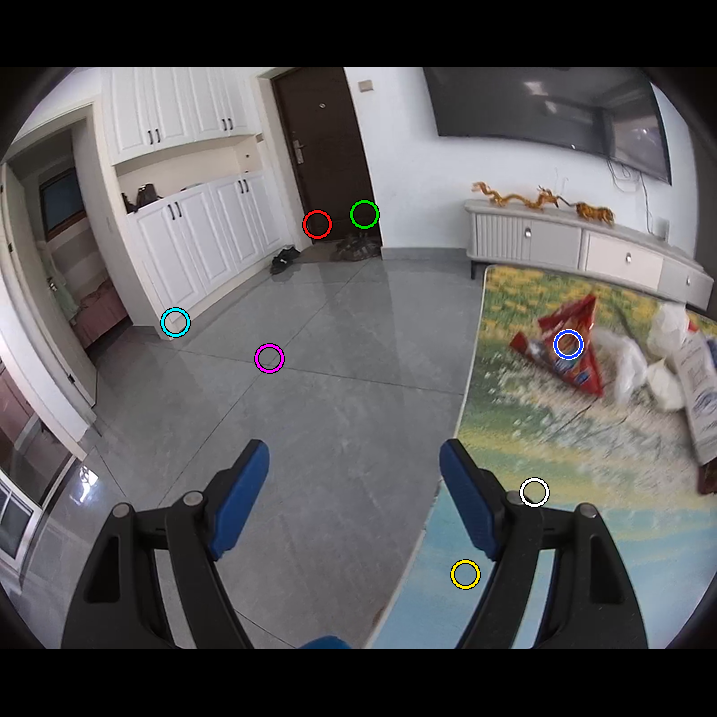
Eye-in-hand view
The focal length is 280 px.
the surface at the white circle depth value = 12.9 cm
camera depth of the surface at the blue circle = 17.6 cm
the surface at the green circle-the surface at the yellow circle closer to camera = the surface at the yellow circle
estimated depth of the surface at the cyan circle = 159.1 cm
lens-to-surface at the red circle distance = 240.4 cm
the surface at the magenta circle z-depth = 113.1 cm
